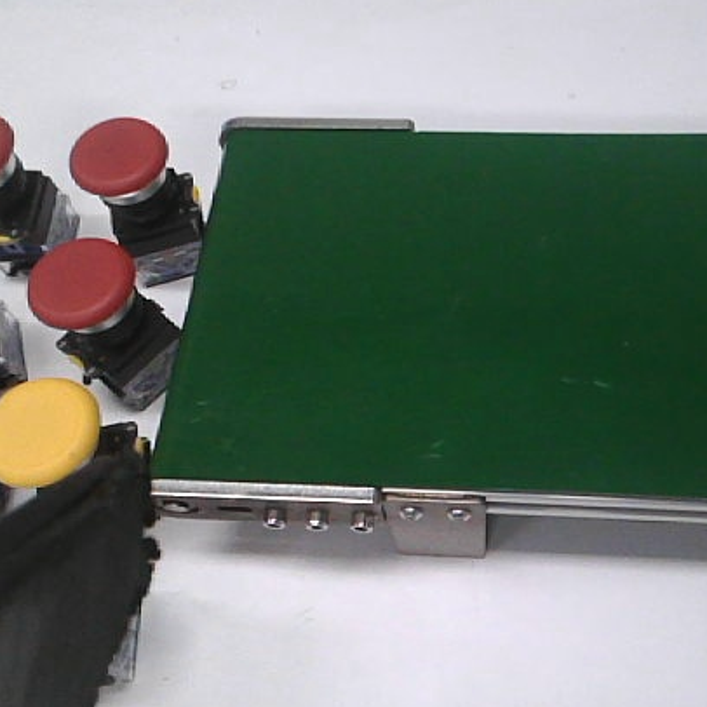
Would a gripper entering from the left border of the photo reach the yellow cap located at (44, 424) sooner than one entering from the right border?
[a] no
[b] yes
[b] yes

If y coordinates were measured upward from the bottom edge of the photo, which of the red button located at (82, 282) or the yellow cap located at (44, 424) would have the smaller y?
[a] the yellow cap
[b] the red button
[a] the yellow cap

